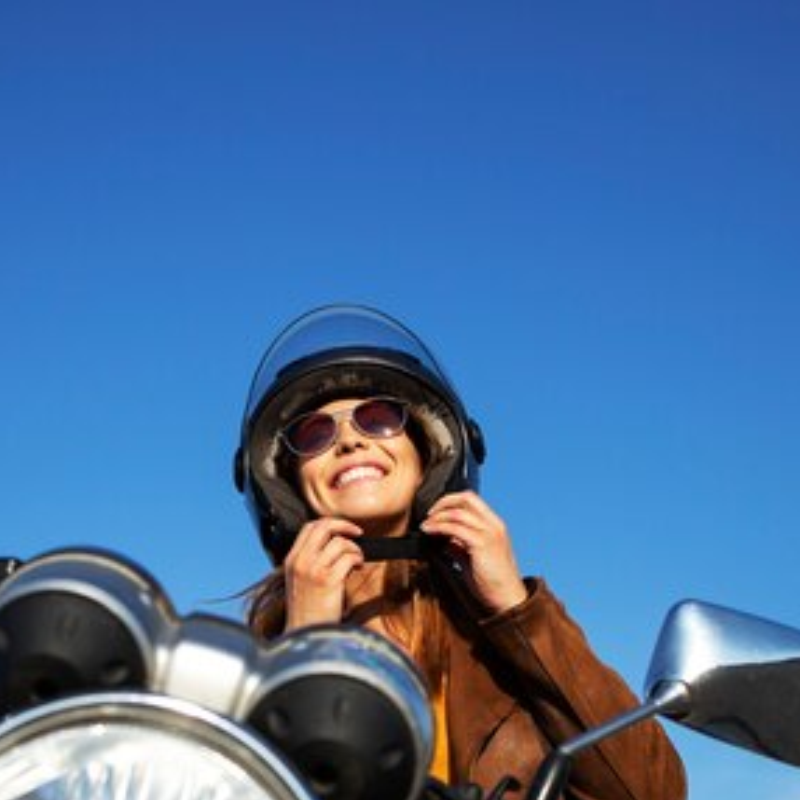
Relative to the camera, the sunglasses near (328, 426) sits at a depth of 288.3 centimetres.
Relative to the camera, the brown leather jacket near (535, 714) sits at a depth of 249.3 centimetres.
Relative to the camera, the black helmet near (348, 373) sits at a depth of 287.9 centimetres.
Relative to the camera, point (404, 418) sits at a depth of 289.2 centimetres.
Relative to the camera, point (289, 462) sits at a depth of 298.4 centimetres.
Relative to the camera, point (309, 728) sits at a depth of 163.2 centimetres.
